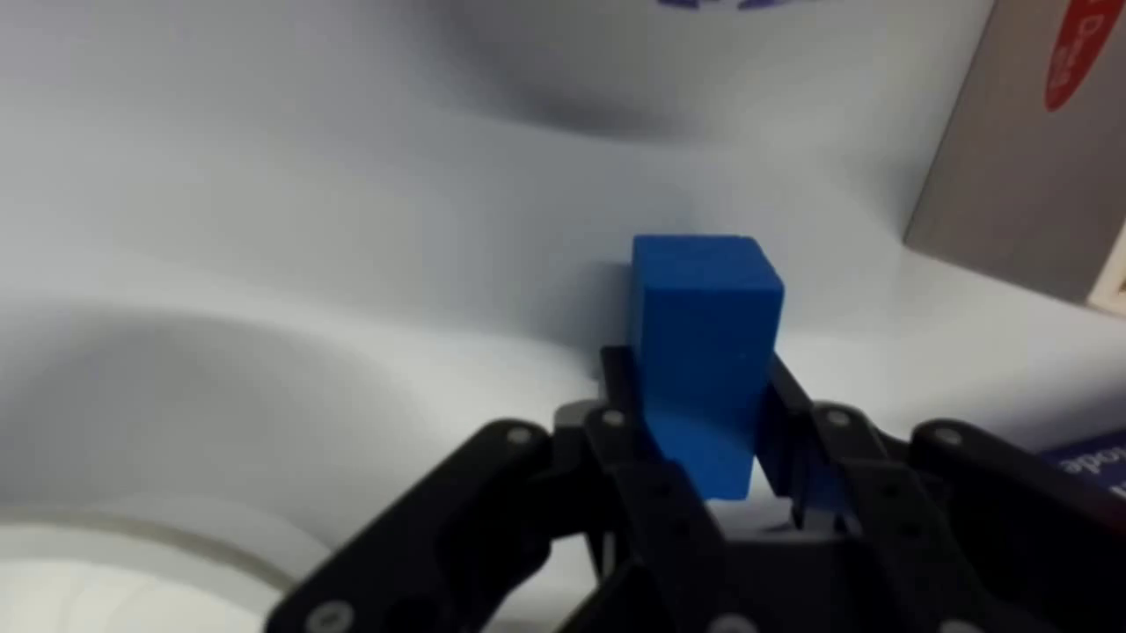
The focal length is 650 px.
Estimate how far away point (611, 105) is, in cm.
17.0
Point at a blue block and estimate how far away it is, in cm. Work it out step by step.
Pixel: (709, 338)
Edge pixels: (636, 364), (768, 370)
Size in the image = √((768 − 636)² + (370 − 364)²) = 132 px
Real size ≈ 2.9 cm
Depth = focal length × real size / size in the image = 650 × 2.9 / 132 = 14.3 cm
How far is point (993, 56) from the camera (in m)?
0.160
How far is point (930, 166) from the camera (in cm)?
18.0
